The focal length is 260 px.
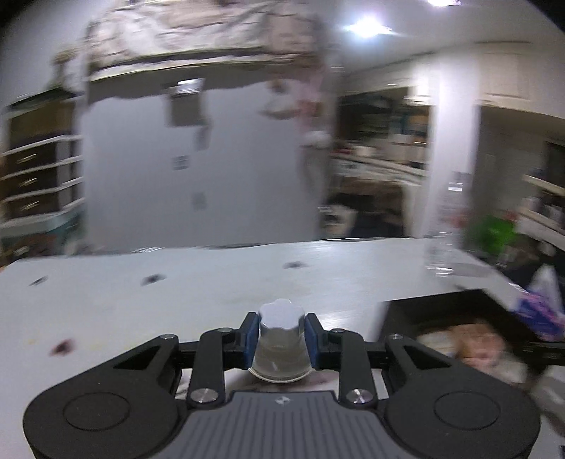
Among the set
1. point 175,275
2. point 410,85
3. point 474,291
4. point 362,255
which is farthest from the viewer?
point 410,85

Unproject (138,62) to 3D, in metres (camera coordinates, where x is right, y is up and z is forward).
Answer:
(-0.556, 0.759, 0.698)

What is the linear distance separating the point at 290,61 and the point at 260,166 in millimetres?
492

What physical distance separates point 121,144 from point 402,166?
2081 mm

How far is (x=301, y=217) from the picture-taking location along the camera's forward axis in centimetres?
123.4

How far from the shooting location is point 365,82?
2.349m

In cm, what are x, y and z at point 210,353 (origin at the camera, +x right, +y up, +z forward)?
(-2.4, -3.2, 8.3)

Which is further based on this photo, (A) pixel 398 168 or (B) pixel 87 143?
(A) pixel 398 168

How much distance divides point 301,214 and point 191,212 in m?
0.503

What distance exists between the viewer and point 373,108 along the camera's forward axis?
2.575 m

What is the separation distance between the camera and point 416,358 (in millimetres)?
80

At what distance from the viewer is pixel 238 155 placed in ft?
3.399

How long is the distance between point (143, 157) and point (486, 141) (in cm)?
204.8

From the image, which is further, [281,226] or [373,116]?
[373,116]

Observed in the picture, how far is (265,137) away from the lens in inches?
40.56

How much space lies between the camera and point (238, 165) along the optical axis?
105.5 centimetres

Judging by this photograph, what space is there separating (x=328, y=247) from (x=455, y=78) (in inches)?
71.38

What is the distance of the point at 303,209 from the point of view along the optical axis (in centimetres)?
122.2

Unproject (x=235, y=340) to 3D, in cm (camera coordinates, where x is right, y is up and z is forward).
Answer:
(-1.9, -3.4, 10.4)

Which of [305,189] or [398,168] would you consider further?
[398,168]

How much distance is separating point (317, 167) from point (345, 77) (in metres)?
2.488

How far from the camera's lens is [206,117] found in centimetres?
92.6

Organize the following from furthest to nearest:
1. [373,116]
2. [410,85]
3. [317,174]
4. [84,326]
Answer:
[373,116], [410,85], [317,174], [84,326]
